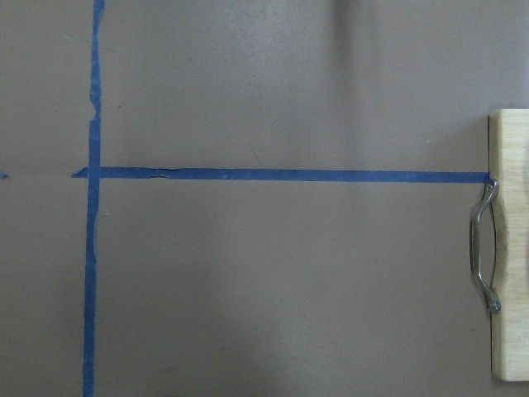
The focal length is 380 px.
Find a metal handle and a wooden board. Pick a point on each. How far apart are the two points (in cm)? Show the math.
Metal handle: pixel (493, 186), depth ≈ 33.9 cm
Wooden board: pixel (509, 124), depth ≈ 33.6 cm
Difference across the image ≈ 5.6 cm
Depth difference = 33.9 - 33.6 = 0.3 cm
Distance = sqrt(difference across the image^2 + depth difference^2) = sqrt(5.6^2 + 0.3^2) = 5.6 cm
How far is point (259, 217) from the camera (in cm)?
33.8
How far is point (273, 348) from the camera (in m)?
0.336
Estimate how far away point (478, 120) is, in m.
0.350
